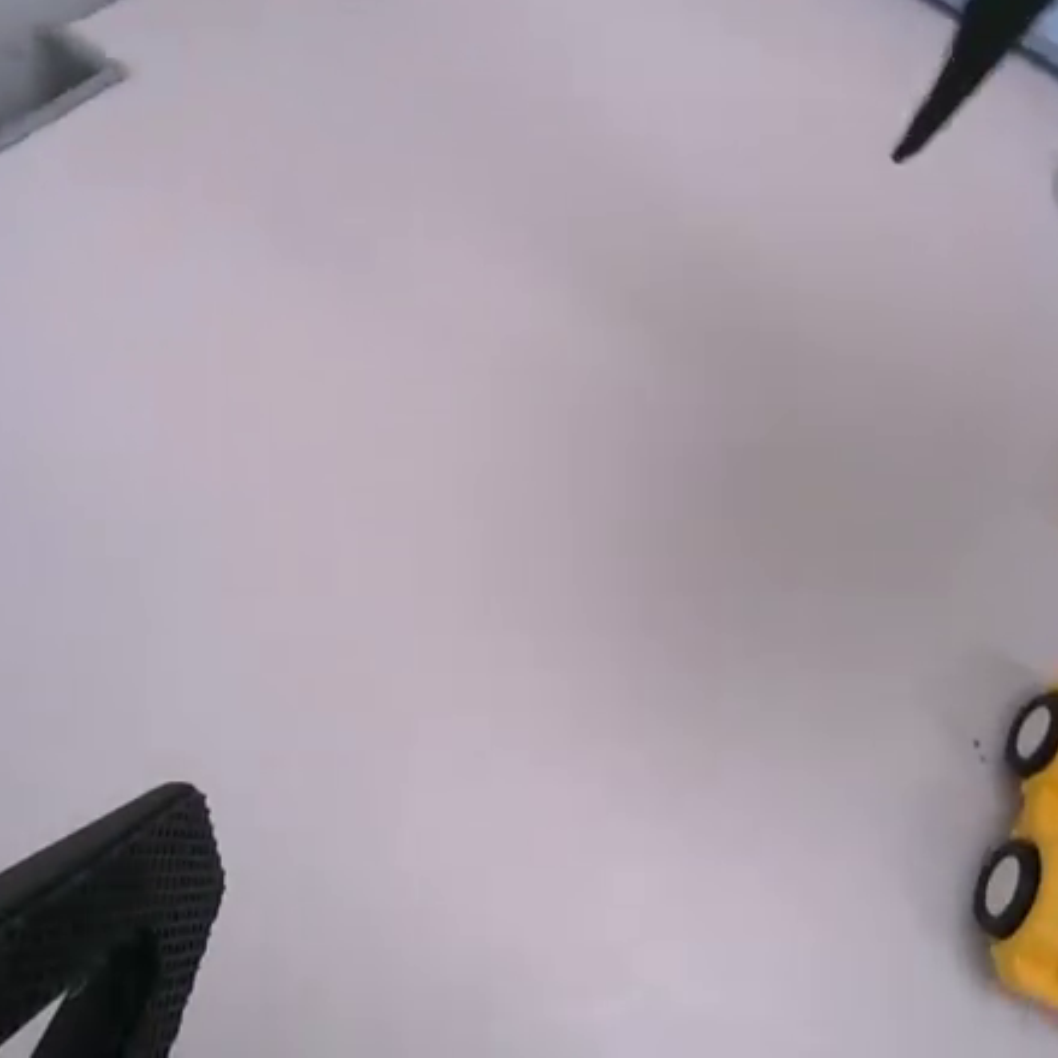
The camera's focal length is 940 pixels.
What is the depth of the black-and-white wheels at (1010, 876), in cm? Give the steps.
Real size ≈ 2.7 cm
Edges: (991, 935), (1022, 841)
Size in the image = √((1022 − 991)² + (935 − 841)²) = 99 px
Distance from the camera = focal length × real size ÷ size in the image = 940 × 2.7 ÷ 99 = 25.6 cm
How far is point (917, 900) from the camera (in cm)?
26.6
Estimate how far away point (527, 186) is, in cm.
35.9
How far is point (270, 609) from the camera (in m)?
0.259
